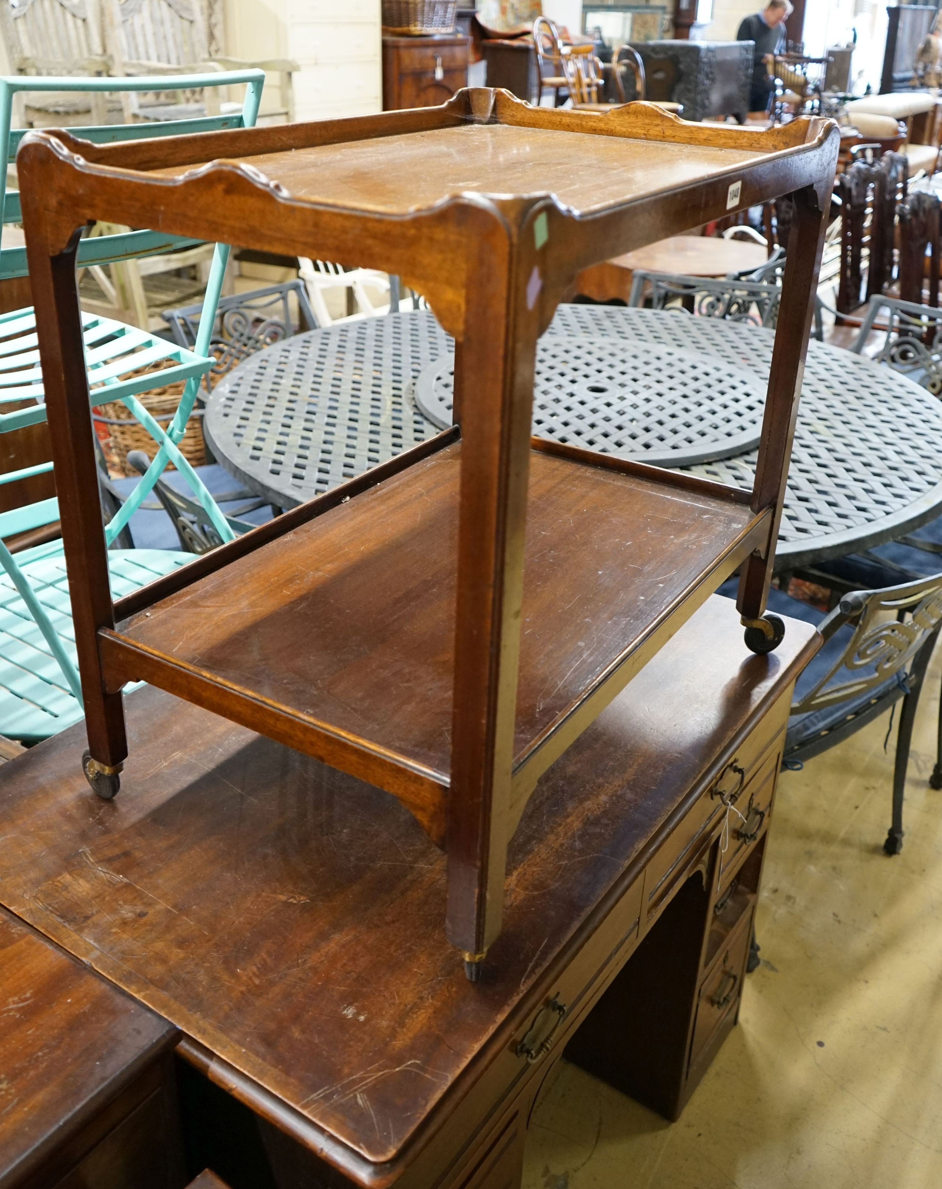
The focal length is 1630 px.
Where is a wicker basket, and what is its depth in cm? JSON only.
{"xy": [139, 435], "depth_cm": 424.5}
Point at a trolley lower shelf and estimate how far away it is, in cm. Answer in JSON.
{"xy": [394, 618], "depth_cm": 184.8}
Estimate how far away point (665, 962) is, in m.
2.389
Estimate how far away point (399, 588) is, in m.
1.910
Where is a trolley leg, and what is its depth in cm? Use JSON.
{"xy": [75, 495], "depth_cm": 168.6}
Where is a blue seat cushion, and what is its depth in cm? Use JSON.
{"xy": [817, 671], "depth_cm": 297.9}
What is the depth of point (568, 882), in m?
1.766
